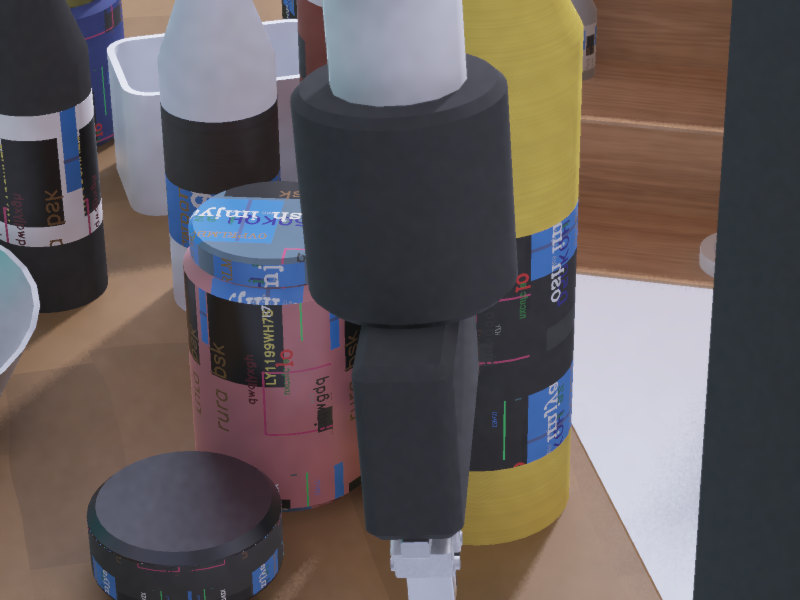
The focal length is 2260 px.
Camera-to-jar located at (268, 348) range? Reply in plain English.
99.0 centimeters.

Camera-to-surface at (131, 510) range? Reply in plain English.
98.2 centimeters.

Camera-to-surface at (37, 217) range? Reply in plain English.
117.3 centimeters.

